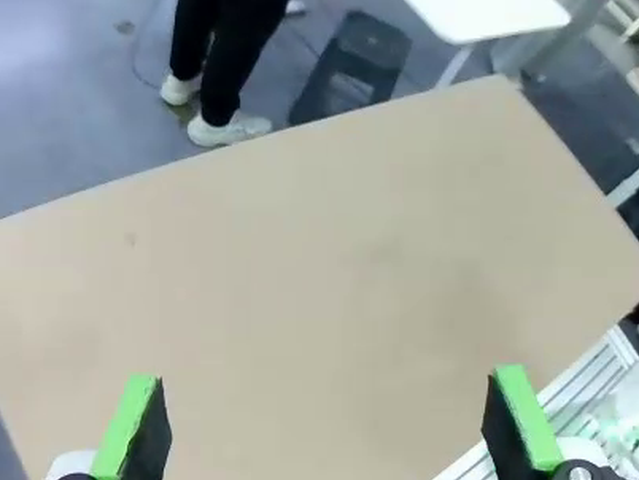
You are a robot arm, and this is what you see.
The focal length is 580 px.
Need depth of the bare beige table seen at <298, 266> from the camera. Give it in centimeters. Somewhere near 85.6cm.
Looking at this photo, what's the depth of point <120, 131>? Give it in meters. It's 1.962m away.
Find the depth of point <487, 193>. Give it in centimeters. 105.6cm.
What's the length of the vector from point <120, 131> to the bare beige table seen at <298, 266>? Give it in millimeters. Close to 1368mm.
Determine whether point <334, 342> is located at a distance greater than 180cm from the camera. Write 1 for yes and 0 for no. 0
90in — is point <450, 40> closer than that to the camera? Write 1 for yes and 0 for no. 1
